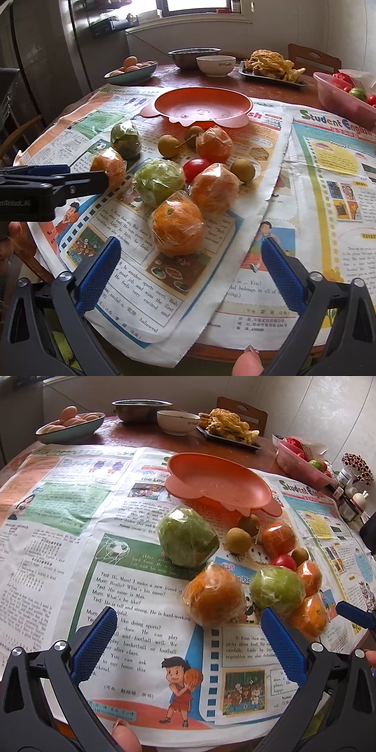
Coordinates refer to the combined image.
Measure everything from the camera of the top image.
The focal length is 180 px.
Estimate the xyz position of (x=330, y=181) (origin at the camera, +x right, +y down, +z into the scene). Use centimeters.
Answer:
(17.1, -0.9, 16.2)

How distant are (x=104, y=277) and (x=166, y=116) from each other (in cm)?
20.8

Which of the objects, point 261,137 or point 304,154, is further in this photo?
point 261,137

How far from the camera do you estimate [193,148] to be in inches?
8.47

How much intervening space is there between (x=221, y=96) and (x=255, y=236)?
25.4cm

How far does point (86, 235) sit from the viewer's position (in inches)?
5.89

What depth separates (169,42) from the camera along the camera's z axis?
3.201 feet

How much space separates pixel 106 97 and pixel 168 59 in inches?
38.77

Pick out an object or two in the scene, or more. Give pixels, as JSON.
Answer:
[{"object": "pink tub", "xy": [346, 99]}]

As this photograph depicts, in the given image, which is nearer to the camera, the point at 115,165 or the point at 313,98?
the point at 115,165

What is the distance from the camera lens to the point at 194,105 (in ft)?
0.959

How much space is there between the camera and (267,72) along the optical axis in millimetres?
409

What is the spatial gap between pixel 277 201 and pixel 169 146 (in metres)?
0.129

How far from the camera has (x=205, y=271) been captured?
0.122 m

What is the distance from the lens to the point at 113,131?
19.5cm

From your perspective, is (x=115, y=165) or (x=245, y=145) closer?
(x=115, y=165)

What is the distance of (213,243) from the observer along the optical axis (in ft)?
0.449

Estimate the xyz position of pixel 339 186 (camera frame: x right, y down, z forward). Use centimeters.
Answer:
(18.2, -0.3, 15.6)
